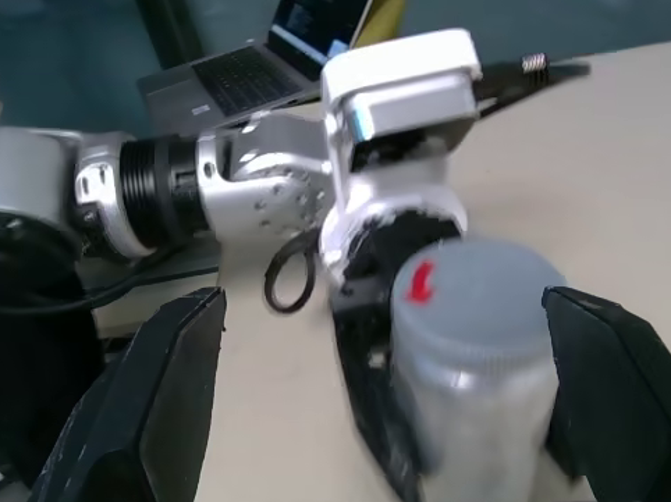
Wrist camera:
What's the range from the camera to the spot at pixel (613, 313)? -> roughly 9.8 cm
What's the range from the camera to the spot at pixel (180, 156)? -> roughly 26.9 cm
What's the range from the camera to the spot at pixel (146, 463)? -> roughly 7.8 cm
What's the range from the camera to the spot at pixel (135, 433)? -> roughly 7.8 cm
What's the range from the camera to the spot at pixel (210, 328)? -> roughly 11.3 cm
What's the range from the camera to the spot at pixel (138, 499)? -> roughly 7.9 cm
